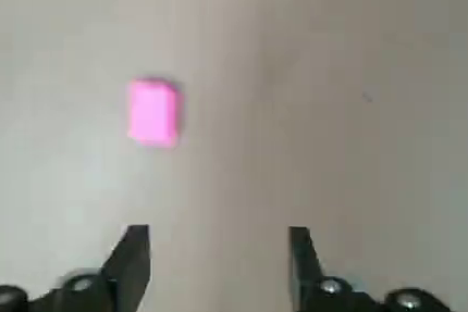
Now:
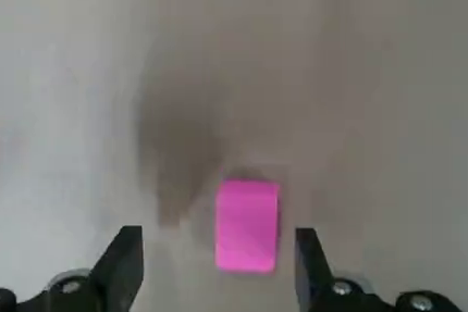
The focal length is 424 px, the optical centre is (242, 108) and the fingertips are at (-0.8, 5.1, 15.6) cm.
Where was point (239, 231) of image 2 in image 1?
[148, 117]
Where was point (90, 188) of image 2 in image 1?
[55, 89]
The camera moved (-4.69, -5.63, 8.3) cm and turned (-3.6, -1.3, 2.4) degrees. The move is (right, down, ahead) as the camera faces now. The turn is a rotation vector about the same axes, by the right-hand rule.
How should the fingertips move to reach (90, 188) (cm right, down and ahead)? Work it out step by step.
Match in image 1: (55, 89)
Lens distortion: small
With the camera's turn undone = (55, 89) rotated by (3.6, 1.3, -2.4) degrees = (64, 70)
Parallax in y = 70 − 188 = -118 px
Pixels from centre = 70 − 108 = -38 px
Depth = (focal length × move down − pixels from centre × move ahead) ÷ parallax = (424 × (-5.63) − (-38) × 8.3) ÷ (-118) = (-2387.12 − (-315.4)) ÷ (-118) = -2071.72 ÷ (-118) = 17.6 cm
Right of the camera = (x − centre x) × depth ÷ focal length = (90 − 242) × 17.6 ÷ 424 = -6.3 cm
Down from the camera = (y − centre y) × depth ÷ focal length = (188 − 108) × 17.6 ÷ 424 = 3.3 cm
From the fingertips = (right, down, depth) − fingertips = (-6.3, 3.3, 17.6) − (-0.8, 5.1, 15.6) = (-5.5, -1.8, 2.0) cm
Between the fingers? no
